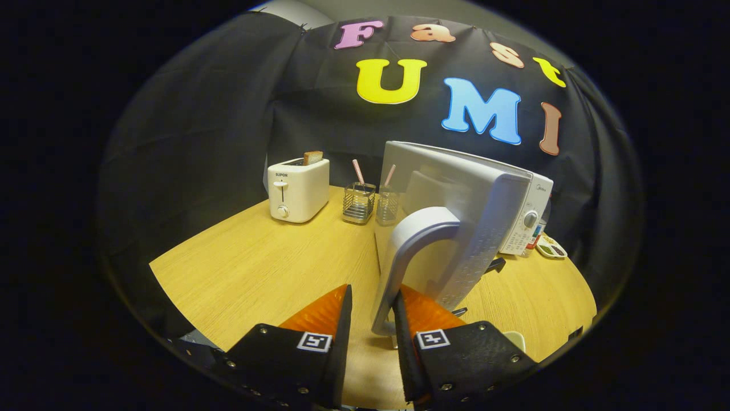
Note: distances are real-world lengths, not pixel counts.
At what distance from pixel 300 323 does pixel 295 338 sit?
0.021 m

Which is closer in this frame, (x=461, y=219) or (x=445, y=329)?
(x=445, y=329)

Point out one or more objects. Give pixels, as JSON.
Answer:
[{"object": "microwave door handle", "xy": [405, 251]}]

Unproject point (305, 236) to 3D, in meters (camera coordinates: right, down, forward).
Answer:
(-0.152, 0.064, 0.422)

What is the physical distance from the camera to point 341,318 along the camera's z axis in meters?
0.092

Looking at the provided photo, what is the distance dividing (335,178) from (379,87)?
0.514 metres

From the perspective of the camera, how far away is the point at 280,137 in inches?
31.04

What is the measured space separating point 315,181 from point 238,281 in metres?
0.342

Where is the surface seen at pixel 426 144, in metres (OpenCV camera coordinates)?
(0.223, -0.310, 0.673)

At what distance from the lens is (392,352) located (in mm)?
167

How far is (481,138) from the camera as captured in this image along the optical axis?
59.0cm

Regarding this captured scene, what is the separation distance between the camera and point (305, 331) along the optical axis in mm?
75

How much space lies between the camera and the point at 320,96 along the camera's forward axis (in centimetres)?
68.1

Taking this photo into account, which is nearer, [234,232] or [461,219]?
[461,219]

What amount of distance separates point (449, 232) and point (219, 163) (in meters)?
0.858

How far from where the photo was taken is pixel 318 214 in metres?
0.543

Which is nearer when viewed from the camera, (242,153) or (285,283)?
(285,283)

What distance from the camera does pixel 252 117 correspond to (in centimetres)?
63.1
